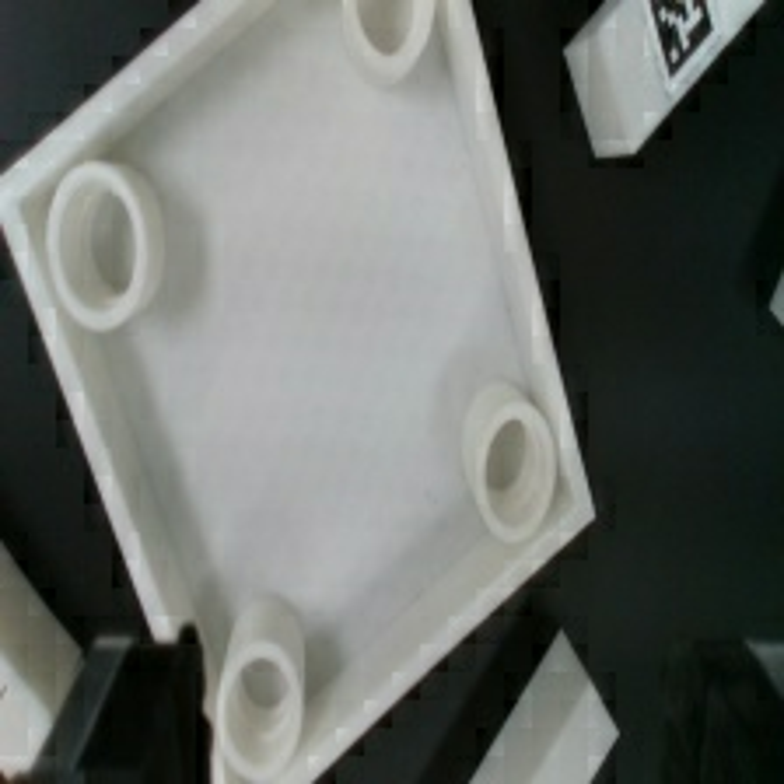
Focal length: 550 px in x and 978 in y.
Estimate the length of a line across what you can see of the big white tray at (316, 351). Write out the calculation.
True size ≈ 17.0 cm
Edge pixels: (85, 454), (538, 287)
Size in the image = √((538 - 85)² + (454 - 287)²) = 483 px
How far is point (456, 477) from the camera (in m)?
0.244
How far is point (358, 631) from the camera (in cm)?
24.6
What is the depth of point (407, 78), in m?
0.224
